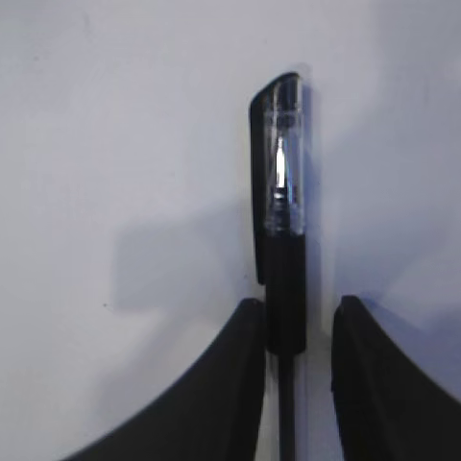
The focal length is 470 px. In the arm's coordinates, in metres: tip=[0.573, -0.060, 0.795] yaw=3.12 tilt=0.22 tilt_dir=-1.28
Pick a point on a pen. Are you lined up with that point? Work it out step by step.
Pen: pixel (282, 221)
Spot straight below the gripper: (294, 311)
Offset right in the image ≈ -0.003 m
Offset up in the image ≈ 0.024 m
Image right, in the arm's axes = (cos(yaw), sin(yaw)) = (cos(3.12), sin(3.12)) = (-1.000, 0.022)
Image up, in the arm's axes = (-sin(yaw), cos(yaw)) = (-0.022, -1.000)
Move = offset right * image right + offset up * image up = -0.003 * (-1.000, 0.022) + 0.024 * (-0.022, -1.000) = (0.002, -0.024) m
New position = tip + move = (0.573, -0.060) + (0.002, -0.024) = (0.575, -0.084) m
Distance to move = sqrt(0.002^2 + (-0.024)^2) = 0.024 m
Lined up (within 0.02 m)? 0.024 >= 0.02, so no
